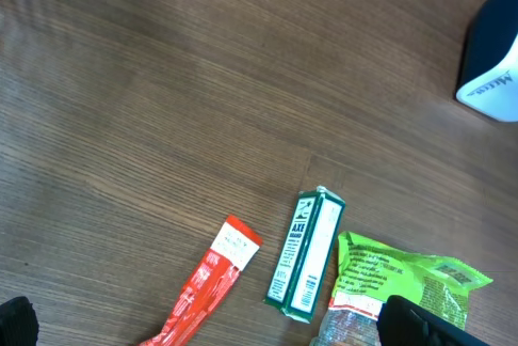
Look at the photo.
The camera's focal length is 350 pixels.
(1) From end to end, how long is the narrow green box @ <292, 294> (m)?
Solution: 0.097
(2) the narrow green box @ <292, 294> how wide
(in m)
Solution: 0.036
